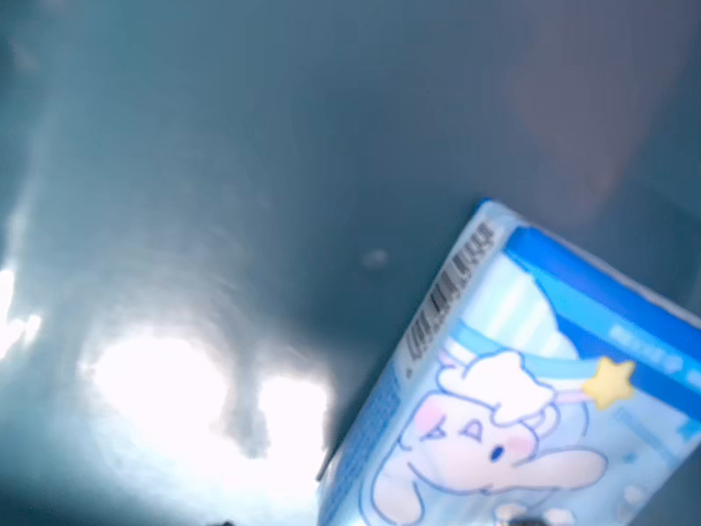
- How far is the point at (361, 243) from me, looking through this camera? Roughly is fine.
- 93 millimeters.
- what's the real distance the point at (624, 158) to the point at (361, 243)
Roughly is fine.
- 52 millimeters.
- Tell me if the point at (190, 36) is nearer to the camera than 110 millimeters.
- Yes.
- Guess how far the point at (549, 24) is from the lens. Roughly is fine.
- 83 millimeters.
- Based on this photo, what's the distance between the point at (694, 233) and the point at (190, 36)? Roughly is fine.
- 101 millimeters.
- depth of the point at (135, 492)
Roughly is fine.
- 106 millimeters.
